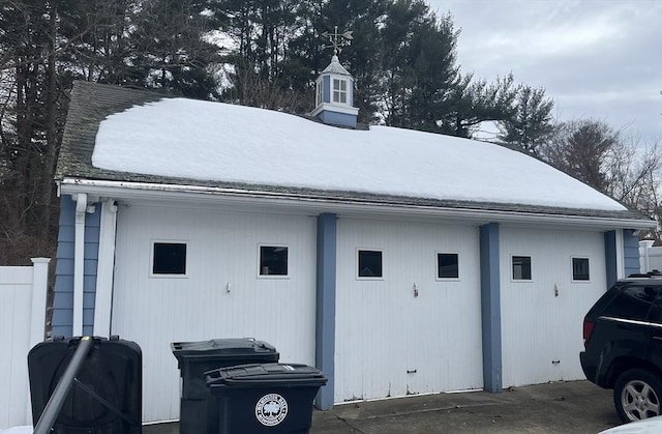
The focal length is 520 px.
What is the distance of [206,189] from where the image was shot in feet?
19.1

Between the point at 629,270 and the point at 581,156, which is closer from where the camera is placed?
the point at 629,270

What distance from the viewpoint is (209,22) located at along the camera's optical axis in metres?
19.2

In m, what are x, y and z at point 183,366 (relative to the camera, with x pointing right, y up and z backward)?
(-1.22, -1.23, -4.32)

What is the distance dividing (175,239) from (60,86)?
1135 cm

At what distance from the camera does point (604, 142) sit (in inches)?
993

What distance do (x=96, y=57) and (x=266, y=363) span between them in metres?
13.8

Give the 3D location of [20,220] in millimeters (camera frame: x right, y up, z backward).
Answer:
(-8346, -83, -14016)

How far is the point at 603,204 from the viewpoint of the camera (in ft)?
28.4

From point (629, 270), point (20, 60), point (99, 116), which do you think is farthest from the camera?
point (20, 60)

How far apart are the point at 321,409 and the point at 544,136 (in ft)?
76.0

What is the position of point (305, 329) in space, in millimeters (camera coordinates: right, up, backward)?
(-326, -1450, -6715)

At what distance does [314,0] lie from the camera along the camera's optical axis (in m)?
20.8

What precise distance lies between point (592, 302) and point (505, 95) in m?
16.0

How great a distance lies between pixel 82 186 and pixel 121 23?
38.8 feet

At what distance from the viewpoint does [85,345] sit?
12.9 feet

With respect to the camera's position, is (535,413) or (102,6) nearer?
(535,413)

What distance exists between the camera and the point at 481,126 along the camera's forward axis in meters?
22.8

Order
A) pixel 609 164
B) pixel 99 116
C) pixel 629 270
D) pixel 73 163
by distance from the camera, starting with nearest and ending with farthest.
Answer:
pixel 73 163 → pixel 99 116 → pixel 629 270 → pixel 609 164

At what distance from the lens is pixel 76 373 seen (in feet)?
11.8

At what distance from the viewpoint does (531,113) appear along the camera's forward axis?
25.5 m

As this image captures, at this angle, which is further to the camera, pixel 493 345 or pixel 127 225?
pixel 493 345

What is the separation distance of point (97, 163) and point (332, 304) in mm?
3225
